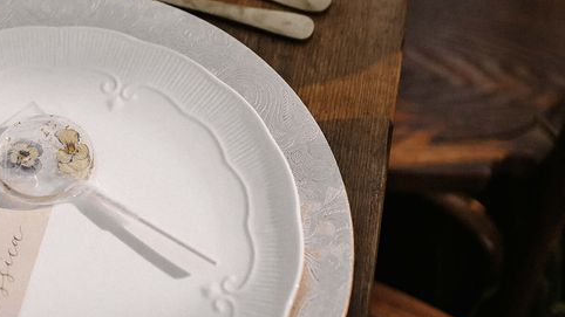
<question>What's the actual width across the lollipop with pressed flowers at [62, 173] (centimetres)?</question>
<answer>4.4</answer>
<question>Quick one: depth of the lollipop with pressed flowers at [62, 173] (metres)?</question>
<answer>0.851</answer>
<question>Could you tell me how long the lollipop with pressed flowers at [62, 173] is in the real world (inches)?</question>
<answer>5.3</answer>
